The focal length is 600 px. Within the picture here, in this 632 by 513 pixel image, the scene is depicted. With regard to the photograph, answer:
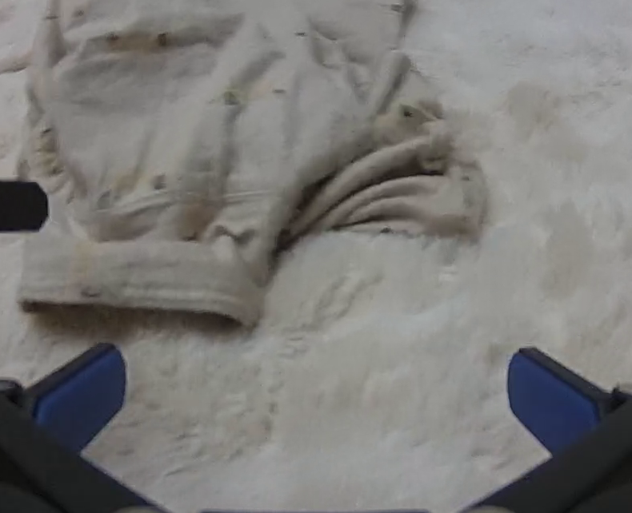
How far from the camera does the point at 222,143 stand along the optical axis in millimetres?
273

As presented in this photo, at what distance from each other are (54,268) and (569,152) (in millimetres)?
263

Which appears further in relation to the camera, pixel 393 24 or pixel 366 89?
pixel 393 24

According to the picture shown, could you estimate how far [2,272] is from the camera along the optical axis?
0.304 m

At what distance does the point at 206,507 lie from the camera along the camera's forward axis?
0.194 m

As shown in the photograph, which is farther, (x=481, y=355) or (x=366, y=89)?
(x=366, y=89)

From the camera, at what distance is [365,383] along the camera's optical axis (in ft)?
0.726

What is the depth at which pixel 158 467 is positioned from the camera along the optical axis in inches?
8.19

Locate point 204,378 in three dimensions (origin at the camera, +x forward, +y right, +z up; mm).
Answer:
(235, -45, -50)

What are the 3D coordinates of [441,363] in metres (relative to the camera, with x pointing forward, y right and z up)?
(0.219, 0.047, -0.041)

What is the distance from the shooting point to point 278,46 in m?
0.319

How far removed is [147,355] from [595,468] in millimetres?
207

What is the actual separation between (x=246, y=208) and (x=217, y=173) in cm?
2.2

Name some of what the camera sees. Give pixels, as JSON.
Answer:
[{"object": "ribbed hem band", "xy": [134, 282]}]

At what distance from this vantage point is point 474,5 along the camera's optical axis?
43.1cm

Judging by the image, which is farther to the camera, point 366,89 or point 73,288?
point 366,89

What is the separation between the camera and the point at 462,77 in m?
0.359

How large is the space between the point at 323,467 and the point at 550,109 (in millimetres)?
240
